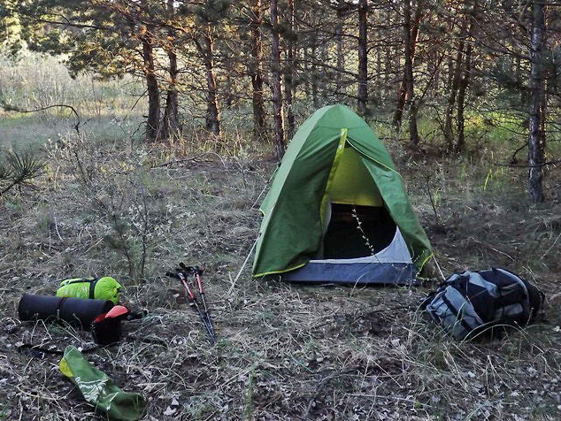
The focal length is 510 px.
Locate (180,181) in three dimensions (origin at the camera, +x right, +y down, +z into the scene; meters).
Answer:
(-1.34, -0.39, 6.73)

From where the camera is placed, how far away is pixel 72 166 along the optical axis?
6597mm

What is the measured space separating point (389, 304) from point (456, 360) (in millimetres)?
703

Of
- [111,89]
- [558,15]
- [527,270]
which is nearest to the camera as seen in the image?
[527,270]

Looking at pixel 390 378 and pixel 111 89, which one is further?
pixel 111 89

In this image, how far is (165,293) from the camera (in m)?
3.83

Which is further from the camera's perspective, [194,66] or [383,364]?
[194,66]

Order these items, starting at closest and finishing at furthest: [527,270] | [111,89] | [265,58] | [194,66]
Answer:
[527,270] → [265,58] → [194,66] → [111,89]

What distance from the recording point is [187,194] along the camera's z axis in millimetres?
6274

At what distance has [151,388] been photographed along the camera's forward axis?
113 inches

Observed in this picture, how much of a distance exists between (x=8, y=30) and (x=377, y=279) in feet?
54.7

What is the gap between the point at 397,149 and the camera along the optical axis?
7612 mm

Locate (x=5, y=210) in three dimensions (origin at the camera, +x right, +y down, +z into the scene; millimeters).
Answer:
(-3110, 5, 5666)

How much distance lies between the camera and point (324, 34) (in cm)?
796

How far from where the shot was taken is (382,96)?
7247 millimetres

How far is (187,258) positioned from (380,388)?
2.26m

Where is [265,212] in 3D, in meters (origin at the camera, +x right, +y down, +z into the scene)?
(-0.15, 0.02, 4.91)

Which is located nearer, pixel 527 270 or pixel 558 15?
pixel 527 270

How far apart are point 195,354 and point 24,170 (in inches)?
58.4

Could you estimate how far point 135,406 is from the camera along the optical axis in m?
2.71

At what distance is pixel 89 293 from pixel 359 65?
17.6ft

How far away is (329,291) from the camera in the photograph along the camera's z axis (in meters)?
3.99

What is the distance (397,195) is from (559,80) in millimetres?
1515
